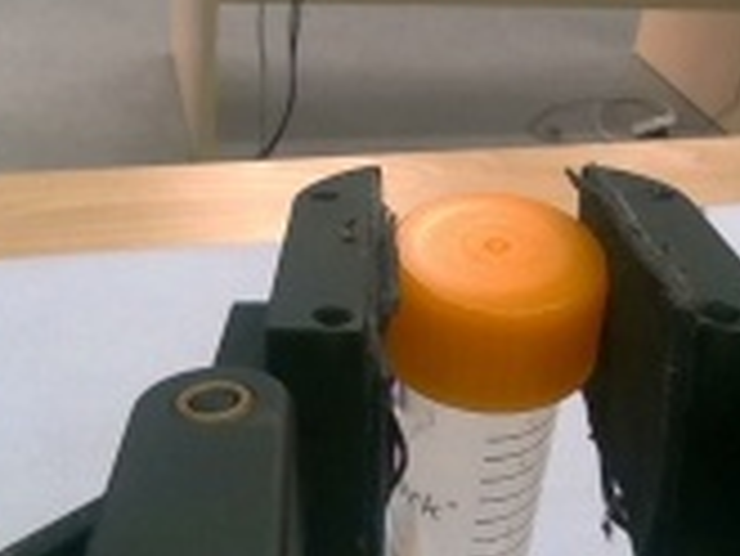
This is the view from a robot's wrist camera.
**Question:** Please report the distance between the lens and the spot at 127,51. Report lengths in metres. Round it.
**Answer:** 2.2

**Question:** How far away does the spot at 639,114 sit from the point where this was shot in metres? Round it.
**Answer:** 2.1

**Question:** Would you say the spot at 553,522 sits under 0.5 meters away from the camera? Reply YES or NO.
**Answer:** YES.

**Question:** Work out how far the spot at 127,51 is from the spot at 78,20. Report lengths in metres. Round it.
**Answer:** 0.2

**Question:** Is distance camera to the spot at 145,132 smaller than 3 meters? Reply YES or NO.
**Answer:** YES.

**Question:** Please give distance of the spot at 553,522 from the spot at 639,114. Report lengths in metres. Round it.
**Answer:** 2.0

**Question:** Distance of the spot at 154,82 from the lens in metres? Round it.
**Answer:** 2.1

